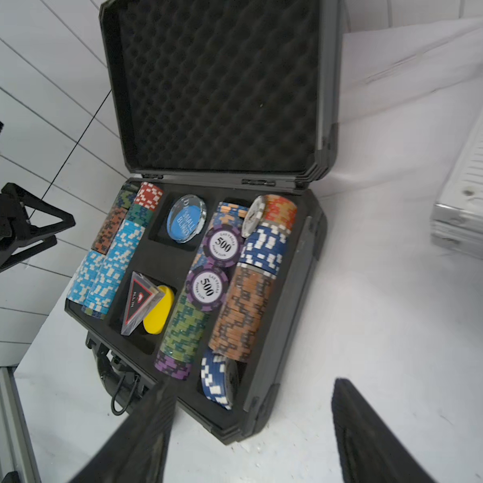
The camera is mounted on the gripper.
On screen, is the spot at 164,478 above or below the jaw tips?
Below
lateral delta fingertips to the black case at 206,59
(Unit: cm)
Left by 5.5 cm
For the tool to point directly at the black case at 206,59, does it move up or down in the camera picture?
Up
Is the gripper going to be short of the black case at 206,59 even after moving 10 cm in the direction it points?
Yes
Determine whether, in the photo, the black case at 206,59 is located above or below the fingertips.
Above
